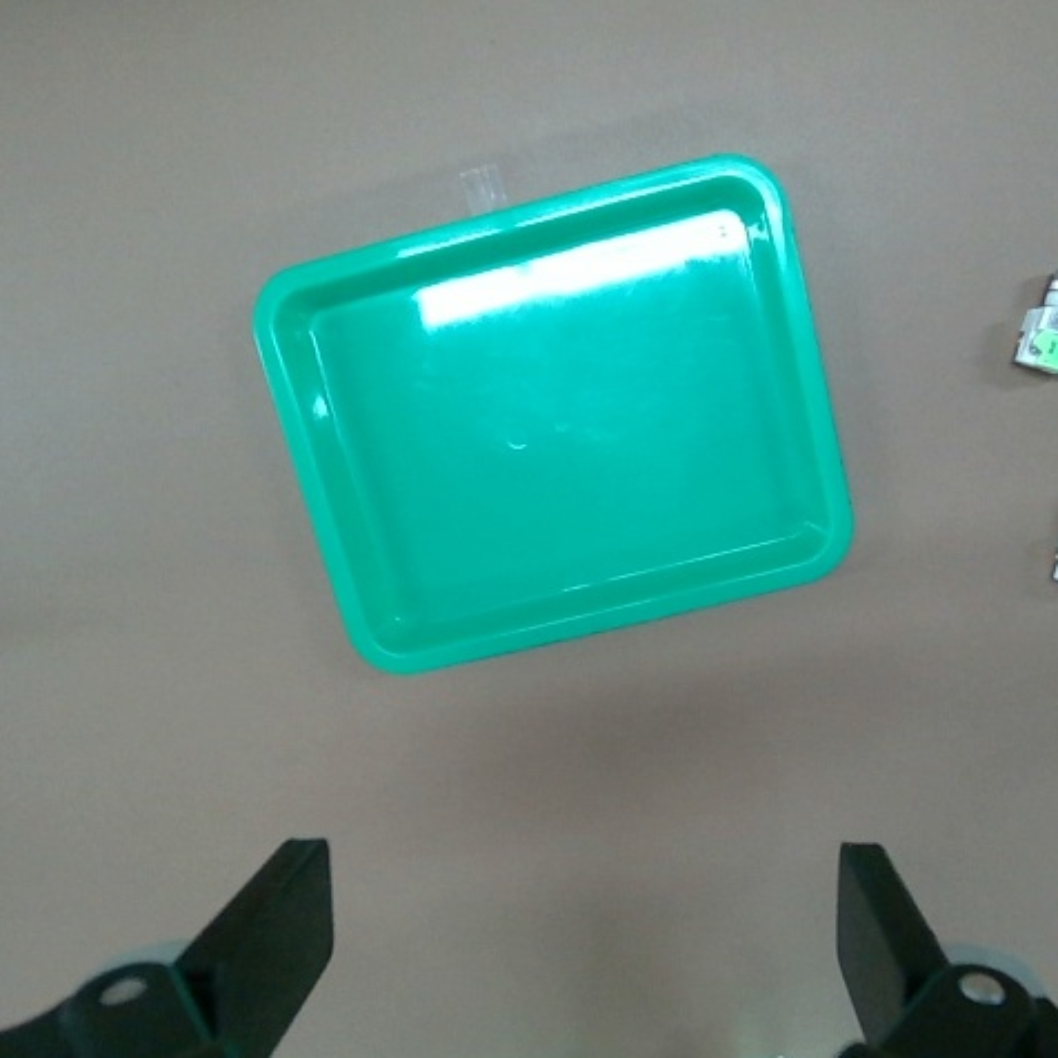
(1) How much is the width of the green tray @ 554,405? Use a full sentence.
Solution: Side to side, the width of the green tray @ 554,405 is about 32.5 centimeters.
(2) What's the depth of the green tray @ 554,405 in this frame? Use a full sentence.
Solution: The estimated depth of the green tray @ 554,405 from the camera is 55.2 centimeters.
